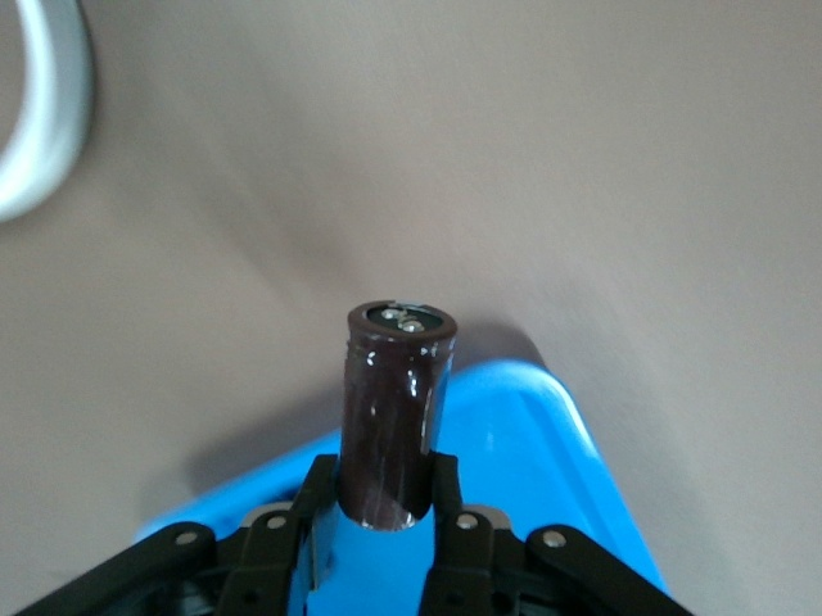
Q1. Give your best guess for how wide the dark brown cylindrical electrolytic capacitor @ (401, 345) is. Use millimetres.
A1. 26

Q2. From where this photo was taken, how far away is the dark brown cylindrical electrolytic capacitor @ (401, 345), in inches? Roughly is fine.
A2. 5

